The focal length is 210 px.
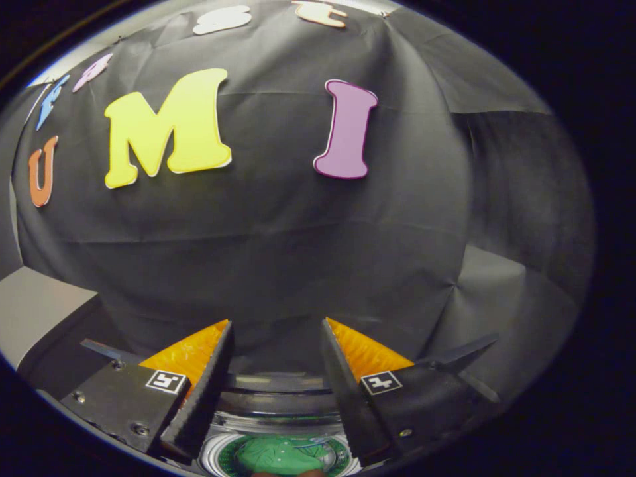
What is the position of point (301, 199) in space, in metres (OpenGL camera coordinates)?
(-0.037, 0.103, -0.478)

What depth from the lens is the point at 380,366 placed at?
85mm

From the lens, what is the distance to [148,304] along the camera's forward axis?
0.508 metres

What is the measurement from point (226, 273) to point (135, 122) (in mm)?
521

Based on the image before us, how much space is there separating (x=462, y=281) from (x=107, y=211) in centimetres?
101.1

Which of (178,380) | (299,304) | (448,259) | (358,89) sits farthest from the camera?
(299,304)

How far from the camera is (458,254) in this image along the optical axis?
1.628 ft

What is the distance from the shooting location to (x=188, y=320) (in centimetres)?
56.7

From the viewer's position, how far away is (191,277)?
19.92 inches

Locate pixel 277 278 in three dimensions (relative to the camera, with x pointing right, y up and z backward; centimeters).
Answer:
(-10.6, -12.5, -56.2)

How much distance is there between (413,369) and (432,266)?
1.724ft

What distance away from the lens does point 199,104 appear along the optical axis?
12.23 inches

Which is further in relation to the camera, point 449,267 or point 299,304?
point 299,304

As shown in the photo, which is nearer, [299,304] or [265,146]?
[265,146]

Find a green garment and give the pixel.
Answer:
[279, 455]

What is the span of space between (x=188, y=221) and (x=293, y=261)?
29.0cm

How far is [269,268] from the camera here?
21.39 inches

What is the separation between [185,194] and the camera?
15.81 inches
